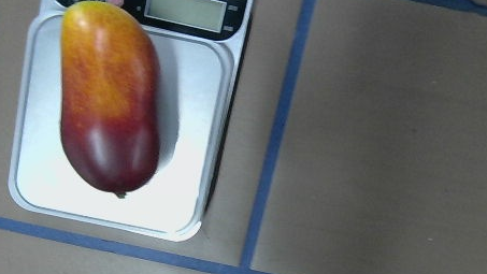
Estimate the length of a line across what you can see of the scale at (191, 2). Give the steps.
Real span ~ 14.7 cm
Edge pixels: (23, 64), (228, 108)
Span in the image = sqrt((228 - 23)**2 + (108 - 64)**2) = 210 px
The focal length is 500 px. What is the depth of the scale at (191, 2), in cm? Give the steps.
Depth = focal length * real span / span in the image = 500 * 14.7 / 210 = 35.0 cm
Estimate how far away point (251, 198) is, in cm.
39.7
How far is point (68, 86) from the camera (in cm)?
31.1
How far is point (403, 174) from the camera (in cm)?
39.1
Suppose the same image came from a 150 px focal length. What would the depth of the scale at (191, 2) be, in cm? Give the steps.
Depth = focal length * real span / span in the image = 150 * 14.7 / 210 = 10.5 cm
